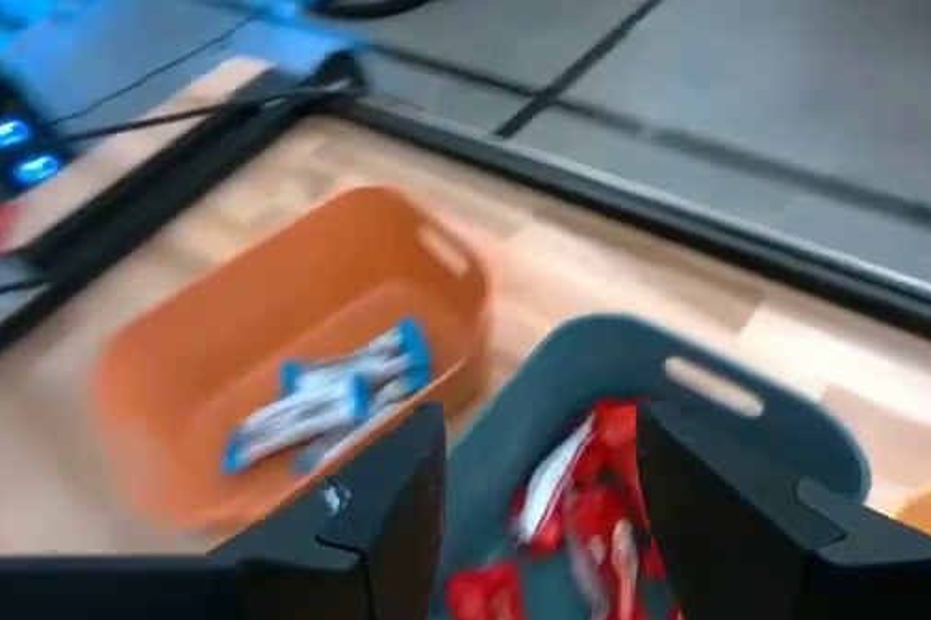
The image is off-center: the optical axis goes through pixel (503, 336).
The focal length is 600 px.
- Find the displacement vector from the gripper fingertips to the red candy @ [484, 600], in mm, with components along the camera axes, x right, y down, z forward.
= (-17, 105, 167)
